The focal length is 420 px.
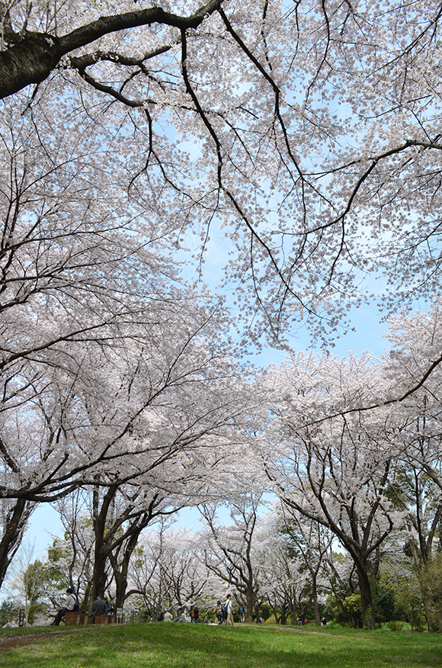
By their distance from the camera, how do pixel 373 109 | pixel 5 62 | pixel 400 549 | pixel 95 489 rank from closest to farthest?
pixel 5 62
pixel 373 109
pixel 95 489
pixel 400 549

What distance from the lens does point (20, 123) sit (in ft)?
16.4

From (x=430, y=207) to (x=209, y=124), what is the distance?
401 cm

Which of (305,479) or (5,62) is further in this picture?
(305,479)

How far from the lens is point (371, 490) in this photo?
15.1 m

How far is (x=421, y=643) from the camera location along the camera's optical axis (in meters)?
11.0

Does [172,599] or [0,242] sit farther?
[172,599]

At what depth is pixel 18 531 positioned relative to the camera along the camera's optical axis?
13172 mm

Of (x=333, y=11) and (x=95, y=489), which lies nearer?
(x=333, y=11)

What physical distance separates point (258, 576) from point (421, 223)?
28909 millimetres

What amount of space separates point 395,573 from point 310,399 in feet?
39.3

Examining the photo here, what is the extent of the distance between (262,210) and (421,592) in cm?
1368

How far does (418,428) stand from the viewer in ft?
45.9

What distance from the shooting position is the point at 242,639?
9.89m

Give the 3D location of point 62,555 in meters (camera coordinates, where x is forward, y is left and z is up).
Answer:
(26.61, 9.95, -13.93)

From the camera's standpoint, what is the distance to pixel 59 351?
6.74 metres

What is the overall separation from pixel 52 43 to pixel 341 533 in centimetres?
1388

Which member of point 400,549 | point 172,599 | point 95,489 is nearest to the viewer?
point 95,489

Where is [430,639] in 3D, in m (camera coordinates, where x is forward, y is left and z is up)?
(12.40, -6.13, -8.95)

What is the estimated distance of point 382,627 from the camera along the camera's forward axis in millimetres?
22219

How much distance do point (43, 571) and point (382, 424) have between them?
2368cm

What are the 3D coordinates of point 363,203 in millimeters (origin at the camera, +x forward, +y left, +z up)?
(6195, -2082, 1904)

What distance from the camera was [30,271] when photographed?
662 centimetres
